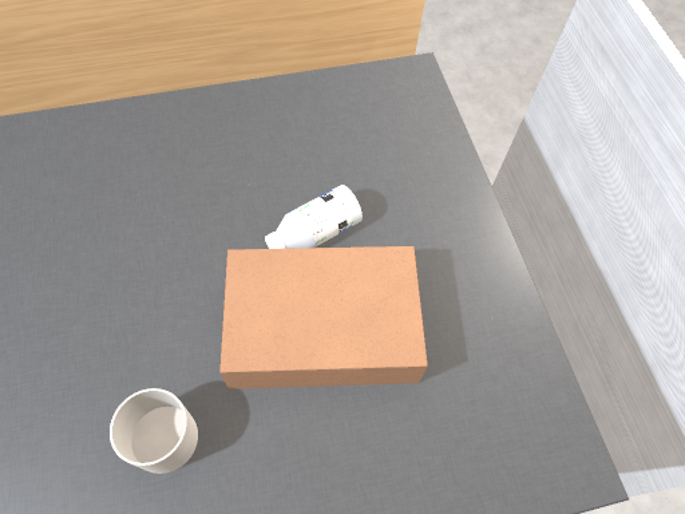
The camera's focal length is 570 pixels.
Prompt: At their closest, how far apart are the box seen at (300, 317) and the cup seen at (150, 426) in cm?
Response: 4.7 cm

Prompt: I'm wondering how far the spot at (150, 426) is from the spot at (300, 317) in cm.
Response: 20.0 cm

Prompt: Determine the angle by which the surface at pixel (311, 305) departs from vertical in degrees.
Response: 90°

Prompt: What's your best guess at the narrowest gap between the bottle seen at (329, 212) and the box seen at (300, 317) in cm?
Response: 1.0 cm

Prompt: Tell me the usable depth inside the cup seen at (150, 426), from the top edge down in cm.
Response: 6.0 cm

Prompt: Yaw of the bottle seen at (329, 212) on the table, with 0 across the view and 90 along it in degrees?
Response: 34°

